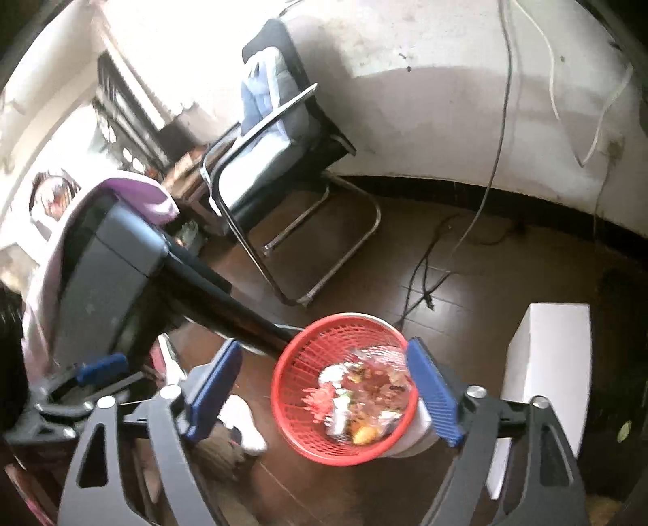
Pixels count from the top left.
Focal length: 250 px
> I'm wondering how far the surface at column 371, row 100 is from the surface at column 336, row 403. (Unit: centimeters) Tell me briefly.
Around 85.2 centimetres.
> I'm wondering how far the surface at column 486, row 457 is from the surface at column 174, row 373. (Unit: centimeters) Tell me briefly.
Around 81.0 centimetres.
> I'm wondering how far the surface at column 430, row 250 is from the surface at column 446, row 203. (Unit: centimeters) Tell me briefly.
Around 23.6 centimetres.
